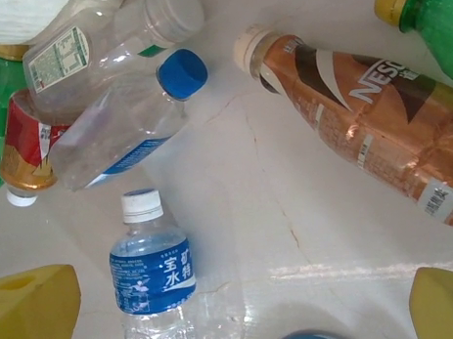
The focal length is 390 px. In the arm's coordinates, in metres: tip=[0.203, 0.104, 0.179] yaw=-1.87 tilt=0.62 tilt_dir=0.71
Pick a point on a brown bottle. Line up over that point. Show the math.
Brown bottle: at (388, 123)
Where the gripper would land: (385, 167)
Offset right in the image ≈ 0.011 m
Offset up in the image ≈ 0.033 m
Image right, in the arm's axes = (cos(yaw), sin(yaw)) = (cos(-1.87), sin(-1.87)) = (-0.295, -0.956)
Image up, in the arm's axes = (-sin(yaw), cos(yaw)) = (0.956, -0.295)
Move = offset right * image right + offset up * image up = 0.011 * (-0.295, -0.956) + 0.033 * (0.956, -0.295) = (0.028, -0.020) m
Goal = tip + move = (0.203, 0.104) + (0.028, -0.020) = (0.231, 0.084) m
Length of the move = sqrt(0.028^2 + (-0.020)^2) = 0.034 m
Already lined up (within 0.02 m)? 0.034 >= 0.02, so no
